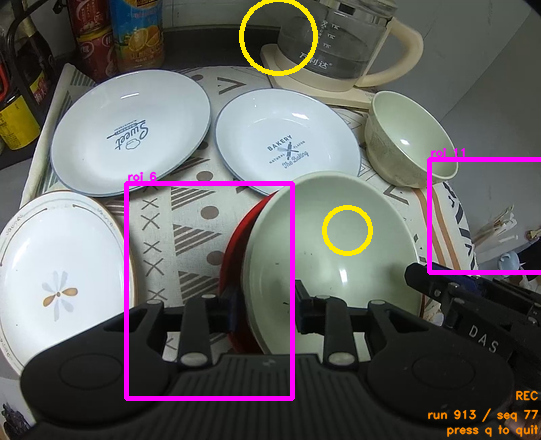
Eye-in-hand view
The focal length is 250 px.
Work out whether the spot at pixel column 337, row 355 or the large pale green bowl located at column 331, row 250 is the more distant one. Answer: large pale green bowl located at column 331, row 250
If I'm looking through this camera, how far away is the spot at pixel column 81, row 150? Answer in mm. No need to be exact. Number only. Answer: 245
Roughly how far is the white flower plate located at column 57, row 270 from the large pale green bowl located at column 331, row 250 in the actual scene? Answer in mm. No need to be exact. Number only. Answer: 275
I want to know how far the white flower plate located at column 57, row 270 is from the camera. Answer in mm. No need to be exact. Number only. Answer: 193
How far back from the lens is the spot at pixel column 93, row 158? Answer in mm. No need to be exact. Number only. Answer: 251
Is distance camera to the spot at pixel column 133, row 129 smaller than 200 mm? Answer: nope
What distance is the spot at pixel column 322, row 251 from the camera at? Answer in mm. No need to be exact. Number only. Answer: 206
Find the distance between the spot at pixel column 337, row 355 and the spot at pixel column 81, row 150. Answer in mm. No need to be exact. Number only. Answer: 341
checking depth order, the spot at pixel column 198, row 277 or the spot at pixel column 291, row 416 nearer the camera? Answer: spot at pixel column 291, row 416
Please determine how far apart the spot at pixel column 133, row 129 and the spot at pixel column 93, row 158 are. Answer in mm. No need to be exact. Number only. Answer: 64
